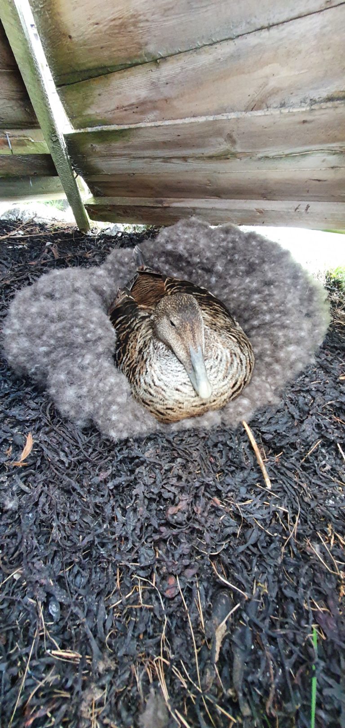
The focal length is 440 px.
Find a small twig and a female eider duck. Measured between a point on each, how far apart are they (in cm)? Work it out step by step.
Small twig: at (258, 454), depth: about 68.5 cm
Female eider duck: at (178, 345), depth: about 74.0 cm
Offset across the image: about 21.3 cm
Depth offset = 74.0 - 68.5 = 5.5 cm
Straight-line distance = sqrt(offset across the image^2 + depth offset^2) = sqrt(21.3^2 + 5.5^2) = 22.0 cm
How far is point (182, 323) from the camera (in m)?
0.722
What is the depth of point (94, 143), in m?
0.899
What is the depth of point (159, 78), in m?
0.752
